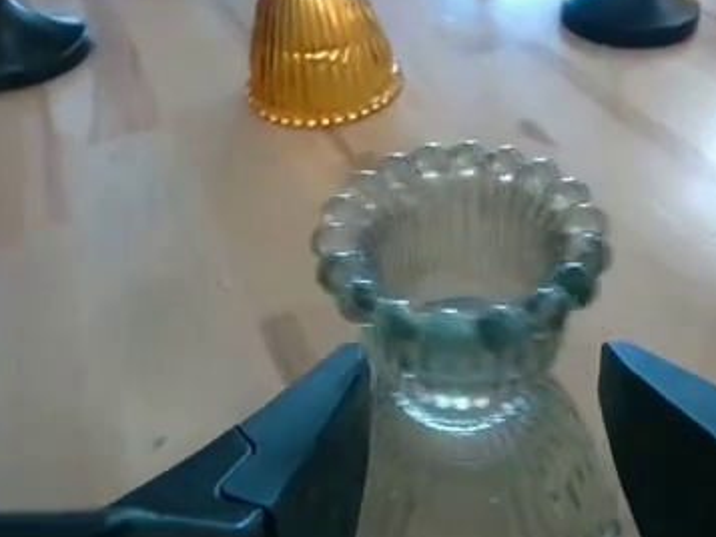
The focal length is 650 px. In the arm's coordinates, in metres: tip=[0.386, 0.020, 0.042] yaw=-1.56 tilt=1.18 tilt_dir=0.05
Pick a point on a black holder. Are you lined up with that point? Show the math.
Black holder: at (626, 11)
Where the gripper would land if lowered vertically: (504, 488)
Error right in the picture ≈ 0.075 m
Error up in the picture ≈ 0.238 m
Picture right, in the arm's axes = (cos(yaw), sin(yaw)) = (cos(-1.56), sin(-1.56)) = (0.011, -1.000)
Picture up, in the arm's axes = (-sin(yaw), cos(yaw)) = (1.000, 0.011)
Move = error right * picture right + error up * picture up = 0.075 * (0.011, -1.000) + 0.238 * (1.000, 0.011) = (0.239, -0.072) m
Target = tip + move = (0.386, 0.020) + (0.239, -0.072) = (0.625, -0.052) m
Distance to move = sqrt(0.239^2 + (-0.072)^2) = 0.250 m
Lined up (within 0.02 m)? 0.250 >= 0.02, so no
